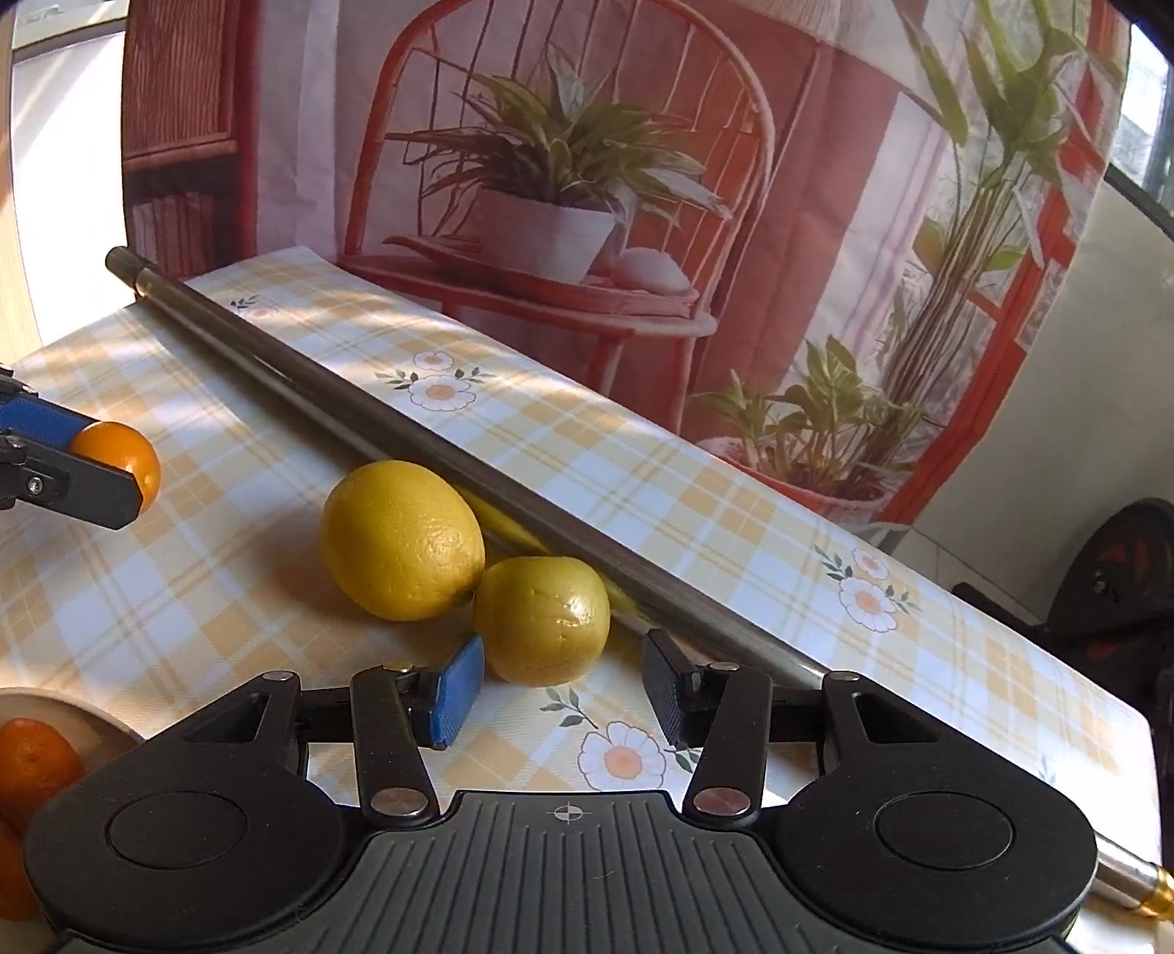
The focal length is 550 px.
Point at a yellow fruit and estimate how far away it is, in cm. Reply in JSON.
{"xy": [401, 544], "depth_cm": 17.1}
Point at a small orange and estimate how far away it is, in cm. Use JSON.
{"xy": [108, 442], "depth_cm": 13.1}
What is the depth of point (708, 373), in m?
0.637
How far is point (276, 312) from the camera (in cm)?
35.9
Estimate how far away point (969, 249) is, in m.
0.474
